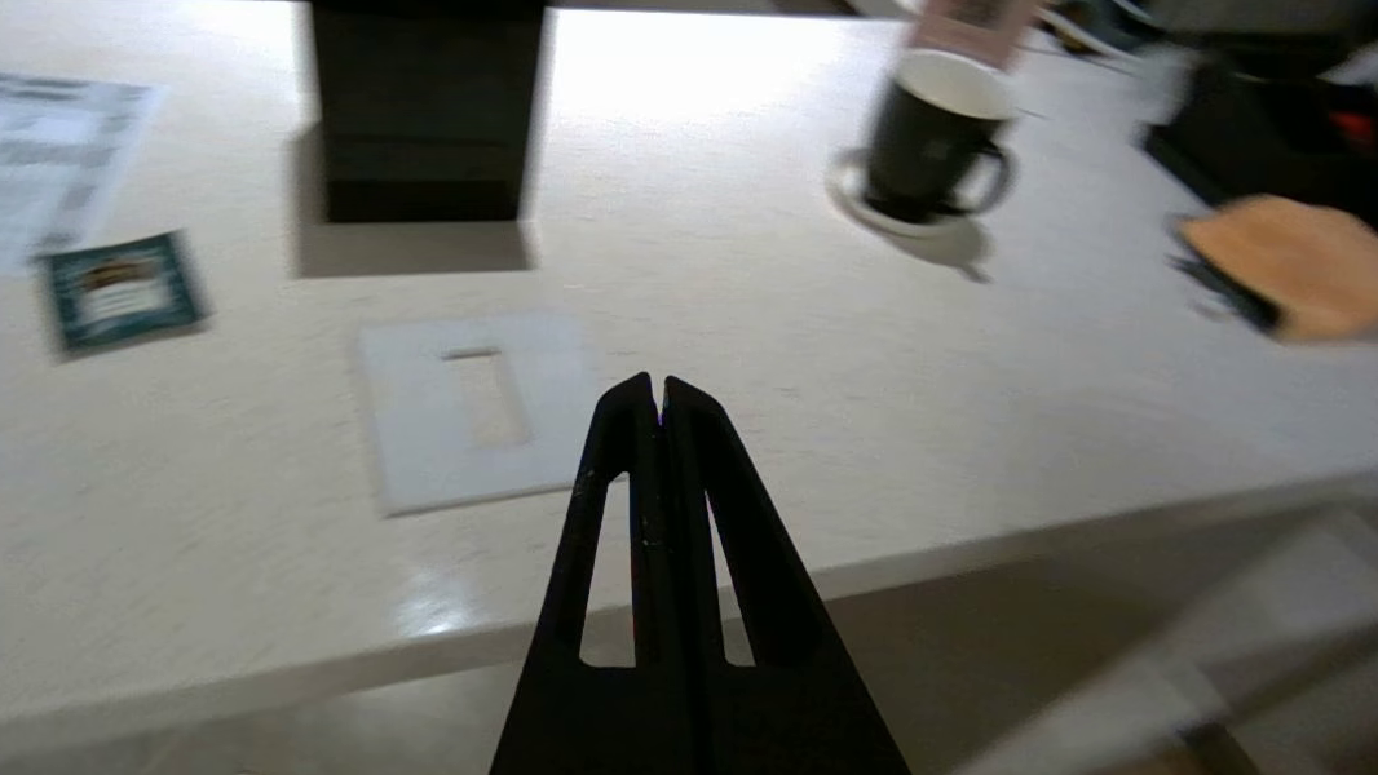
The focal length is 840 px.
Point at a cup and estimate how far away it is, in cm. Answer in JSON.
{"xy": [949, 105], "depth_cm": 60.6}
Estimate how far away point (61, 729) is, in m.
0.323
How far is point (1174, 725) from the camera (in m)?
1.287
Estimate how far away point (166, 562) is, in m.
0.365
